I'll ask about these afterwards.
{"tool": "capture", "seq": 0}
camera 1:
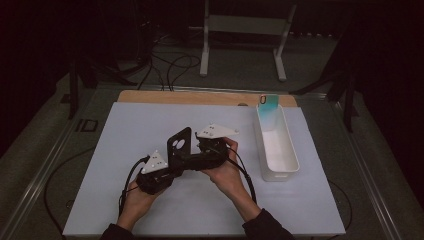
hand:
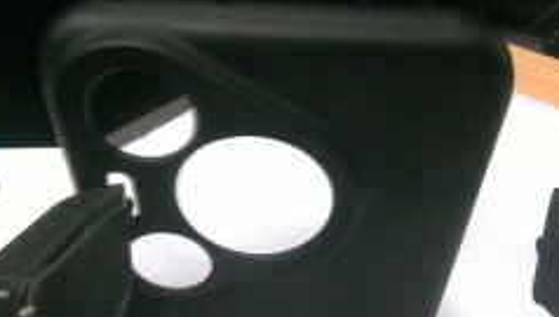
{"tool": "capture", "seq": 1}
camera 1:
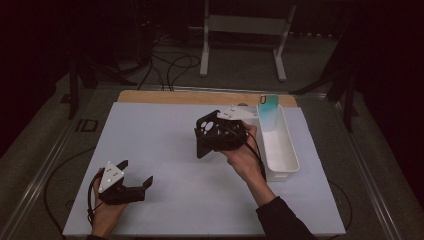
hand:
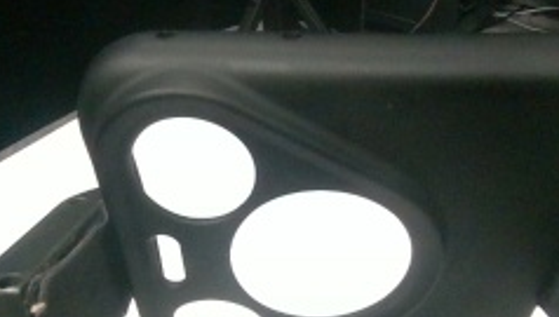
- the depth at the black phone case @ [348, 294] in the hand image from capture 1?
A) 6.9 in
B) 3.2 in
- B
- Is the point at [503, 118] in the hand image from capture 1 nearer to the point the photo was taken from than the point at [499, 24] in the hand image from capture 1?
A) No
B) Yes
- B
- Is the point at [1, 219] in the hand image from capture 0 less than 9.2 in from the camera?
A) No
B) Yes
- B
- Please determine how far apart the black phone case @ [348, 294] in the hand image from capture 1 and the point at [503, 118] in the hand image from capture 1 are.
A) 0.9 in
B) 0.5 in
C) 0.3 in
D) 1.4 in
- D
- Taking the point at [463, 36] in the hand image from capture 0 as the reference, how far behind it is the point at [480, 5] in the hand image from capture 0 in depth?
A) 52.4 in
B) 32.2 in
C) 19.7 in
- A
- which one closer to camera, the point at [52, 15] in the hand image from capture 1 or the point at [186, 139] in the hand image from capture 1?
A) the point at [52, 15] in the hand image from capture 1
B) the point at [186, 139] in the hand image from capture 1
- B
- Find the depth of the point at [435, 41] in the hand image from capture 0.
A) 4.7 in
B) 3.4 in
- B
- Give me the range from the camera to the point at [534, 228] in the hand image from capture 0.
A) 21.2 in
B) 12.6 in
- B
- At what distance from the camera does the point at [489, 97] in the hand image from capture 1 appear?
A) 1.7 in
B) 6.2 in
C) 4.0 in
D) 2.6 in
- D
